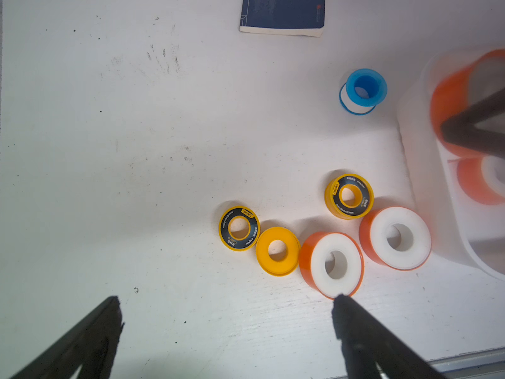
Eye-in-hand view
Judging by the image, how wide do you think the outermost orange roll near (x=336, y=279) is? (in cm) 7.6
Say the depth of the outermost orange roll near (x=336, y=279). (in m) 0.244
